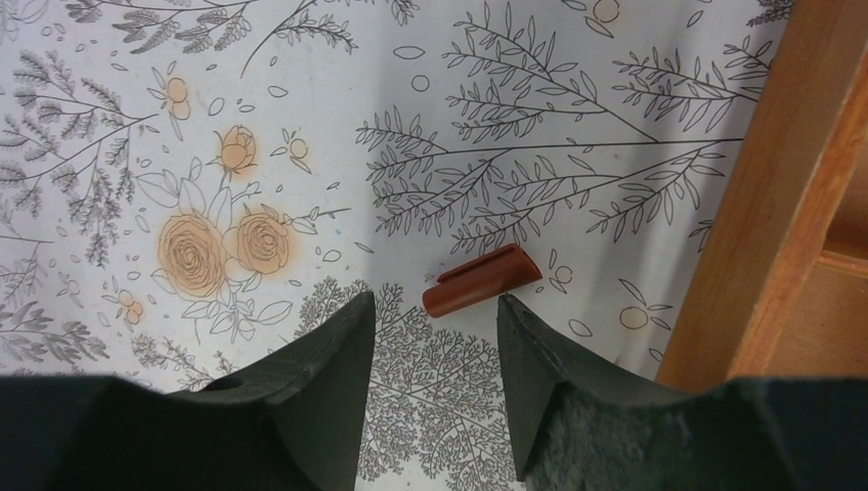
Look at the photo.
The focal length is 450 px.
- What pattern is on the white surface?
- Leafy branches and orange flowers
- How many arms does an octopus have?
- Eight
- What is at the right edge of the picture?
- An orange-brown wooden box or frame
- Width across the dark red pen cap @ (481,280), please.
- 1.4 centimeters.
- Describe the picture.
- A small reddish-brown cap with a clip lies on a white surface printed with leaves and flowers, between two dark gripper fingers and beside a wooden edge.
